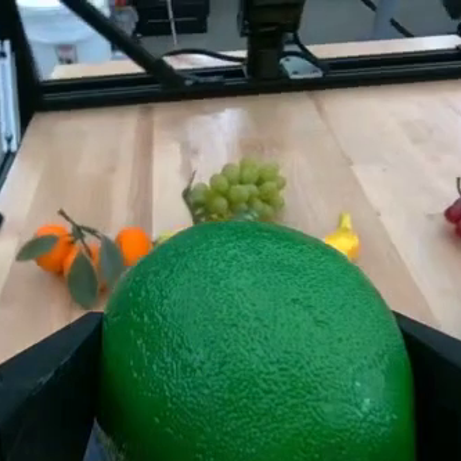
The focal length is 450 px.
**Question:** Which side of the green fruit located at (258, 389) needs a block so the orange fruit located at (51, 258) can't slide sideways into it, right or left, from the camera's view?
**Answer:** Left.

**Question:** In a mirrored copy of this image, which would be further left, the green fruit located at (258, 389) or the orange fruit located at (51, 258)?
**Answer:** The green fruit.

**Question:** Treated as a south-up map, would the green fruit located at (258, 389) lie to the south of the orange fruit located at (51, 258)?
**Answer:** No.

